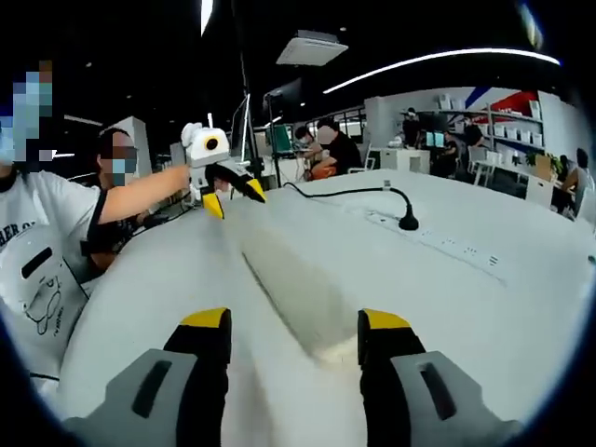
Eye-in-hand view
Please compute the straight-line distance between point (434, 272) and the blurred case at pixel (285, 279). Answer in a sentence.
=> The straight-line distance between point (434, 272) and the blurred case at pixel (285, 279) is 18.7 cm.
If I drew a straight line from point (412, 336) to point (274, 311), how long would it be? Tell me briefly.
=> Straight-line distance, point (412, 336) to point (274, 311): 14.6 cm.
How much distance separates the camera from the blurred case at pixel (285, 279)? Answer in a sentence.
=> The blurred case at pixel (285, 279) sits 23.2 cm from the camera.
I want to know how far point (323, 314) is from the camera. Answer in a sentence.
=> The range from the camera to point (323, 314) is 17.3 cm.
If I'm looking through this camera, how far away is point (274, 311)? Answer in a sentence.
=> The z-distance from the camera to point (274, 311) is 18.5 cm.
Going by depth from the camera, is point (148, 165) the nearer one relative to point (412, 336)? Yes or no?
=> No.
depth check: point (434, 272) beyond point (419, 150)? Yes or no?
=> No.
